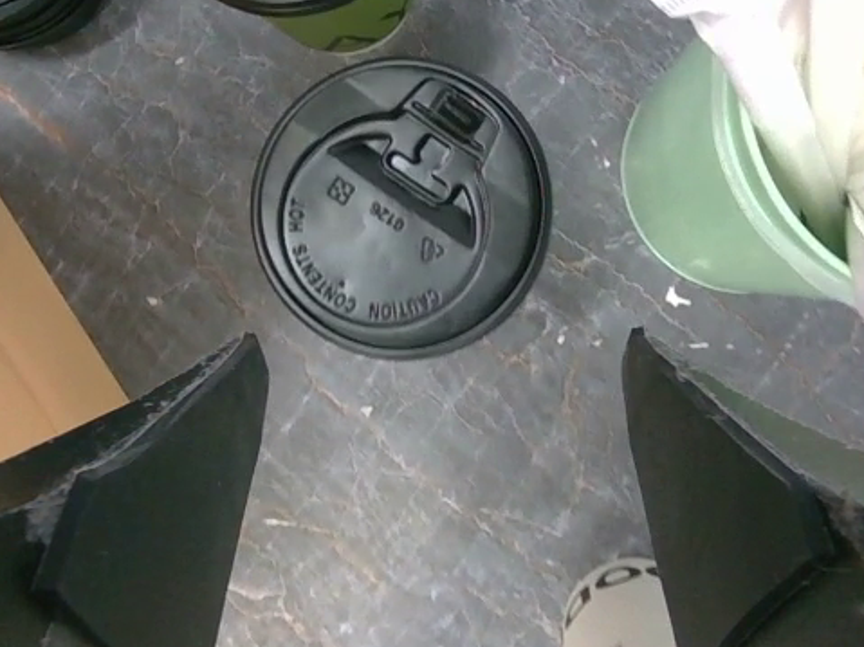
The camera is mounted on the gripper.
side shift to align with the white coffee cup near (615, 628) (centimeters)	right by 5.8
the black lid near (404, 177) horizontal offset from tool tip (centimeters)	left by 1.2
the black lid near (404, 177) ahead of fingertips along the gripper's axis (centimeters)	7.9
